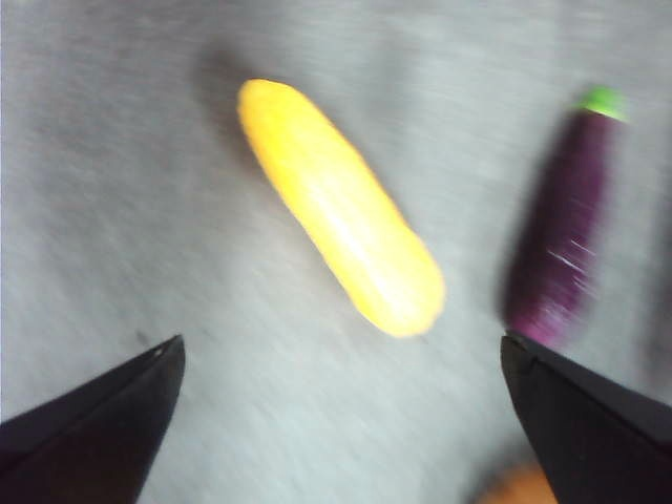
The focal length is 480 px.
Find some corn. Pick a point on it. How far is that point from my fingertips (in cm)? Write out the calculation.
Where the fingertips would meet: pixel (343, 348), depth ≈ 13.3 cm
Corn: pixel (338, 207), depth ≈ 21.0 cm
Forward = object depth - fingertip depth = 21.0 - 13.3 = 7.7 cm
Right of the fingertips ≈ -0.2 cm
Down from the fingertips ≈ -4.7 cm
Total distance = √(forward² + right² + down²) = √(7.7² + (-0.2)² + (-4.7)²) = 9.0 cm
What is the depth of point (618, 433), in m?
0.087
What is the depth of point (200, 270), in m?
0.223
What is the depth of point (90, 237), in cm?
20.5
